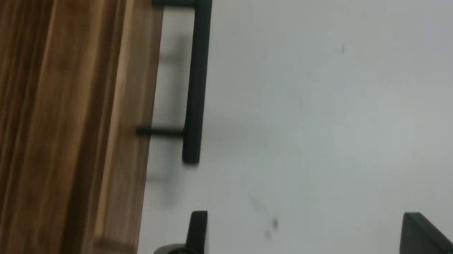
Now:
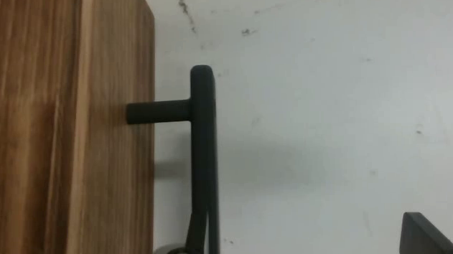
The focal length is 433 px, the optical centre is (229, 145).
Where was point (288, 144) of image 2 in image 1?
[255, 52]
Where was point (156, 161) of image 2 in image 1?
[160, 53]
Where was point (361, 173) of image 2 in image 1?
[301, 75]
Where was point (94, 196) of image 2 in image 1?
[135, 34]
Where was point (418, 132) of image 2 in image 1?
[342, 52]
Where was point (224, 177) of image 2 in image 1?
[208, 69]
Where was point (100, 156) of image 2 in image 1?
[139, 14]
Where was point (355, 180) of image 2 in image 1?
[297, 79]
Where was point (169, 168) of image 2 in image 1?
[169, 59]
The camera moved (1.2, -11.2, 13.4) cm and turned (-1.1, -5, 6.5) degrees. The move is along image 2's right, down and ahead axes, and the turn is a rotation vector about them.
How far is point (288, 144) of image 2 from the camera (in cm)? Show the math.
Same point in image 1: (255, 52)
Lens distortion: small
With the camera's turn undone = (255, 52) rotated by (1.1, 5, -6.5) degrees = (282, 38)
Disparity in y = 38 - 144 = -106 px
Pixels from centre = 38 - 145 = -107 px
Depth = (focal length * move down - pixels from centre * move ahead) / disparity = (433 * (-11.2) - (-107) * 13.4) / (-106) = (-4849.6 - (-1433.8)) / (-106) = -3415.8 / (-106) = 32.2 cm
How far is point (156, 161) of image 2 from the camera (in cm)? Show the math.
Same point in image 1: (160, 53)
Lens distortion: small
With the camera's turn undone = (160, 53) rotated by (1.1, 5, -6.5) degrees = (188, 52)
Disparity in y = 52 - 161 = -109 px
Pixels from centre = 52 - 145 = -93 px
Depth = (focal length * move down - pixels from centre * move ahead) / disparity = (433 * (-11.2) - (-93) * 13.4) / (-109) = (-4849.6 - (-1246.2)) / (-109) = -3603.4 / (-109) = 33.1 cm
